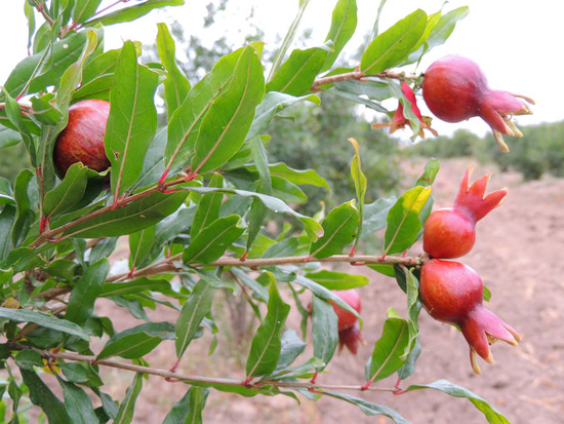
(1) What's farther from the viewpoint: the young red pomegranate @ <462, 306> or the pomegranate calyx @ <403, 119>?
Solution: pomegranate calyx
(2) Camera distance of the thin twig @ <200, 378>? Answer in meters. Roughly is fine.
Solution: 0.35
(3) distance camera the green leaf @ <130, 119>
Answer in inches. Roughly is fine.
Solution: 11
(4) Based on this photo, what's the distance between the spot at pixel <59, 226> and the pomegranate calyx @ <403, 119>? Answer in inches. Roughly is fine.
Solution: 7
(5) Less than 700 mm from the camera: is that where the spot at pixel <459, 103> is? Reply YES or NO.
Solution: YES
